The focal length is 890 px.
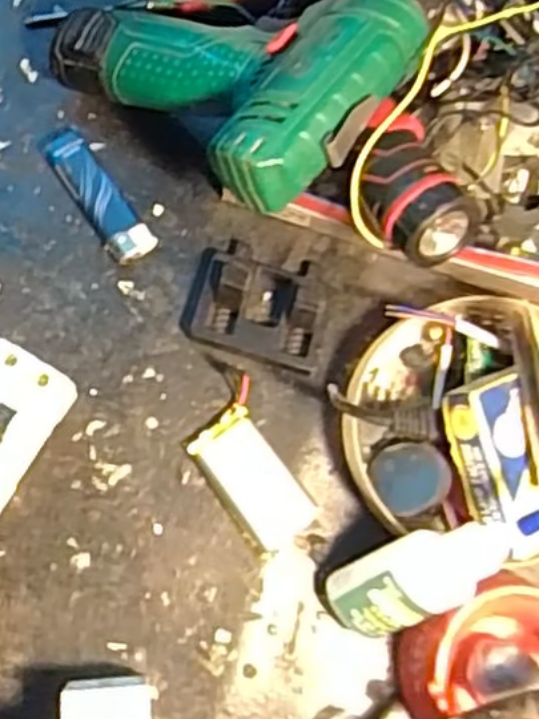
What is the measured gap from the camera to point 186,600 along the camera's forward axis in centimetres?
45.3

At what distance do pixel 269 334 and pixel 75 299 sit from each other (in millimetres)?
105

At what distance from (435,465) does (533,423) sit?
51 millimetres

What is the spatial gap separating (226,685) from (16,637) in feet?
0.33

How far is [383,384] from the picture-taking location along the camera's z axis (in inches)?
18.68

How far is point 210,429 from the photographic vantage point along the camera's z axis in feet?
1.52

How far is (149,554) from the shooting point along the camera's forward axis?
0.45 m

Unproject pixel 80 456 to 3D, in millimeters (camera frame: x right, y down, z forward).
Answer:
(-95, 48, 458)

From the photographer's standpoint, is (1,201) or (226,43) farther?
(1,201)

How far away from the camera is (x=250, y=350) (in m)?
0.47

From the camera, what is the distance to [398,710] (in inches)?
18.03

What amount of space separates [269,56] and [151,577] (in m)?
0.26

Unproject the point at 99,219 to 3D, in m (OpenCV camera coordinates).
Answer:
(-0.093, -0.076, 0.478)

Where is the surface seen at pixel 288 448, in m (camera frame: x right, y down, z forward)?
(0.009, 0.044, 0.470)

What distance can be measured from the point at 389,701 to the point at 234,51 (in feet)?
1.06

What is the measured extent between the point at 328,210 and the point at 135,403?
140mm

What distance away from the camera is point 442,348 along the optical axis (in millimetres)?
474

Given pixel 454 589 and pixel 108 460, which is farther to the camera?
pixel 108 460

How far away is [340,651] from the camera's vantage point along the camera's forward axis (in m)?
0.46

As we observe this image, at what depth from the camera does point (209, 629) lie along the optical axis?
1.482 feet
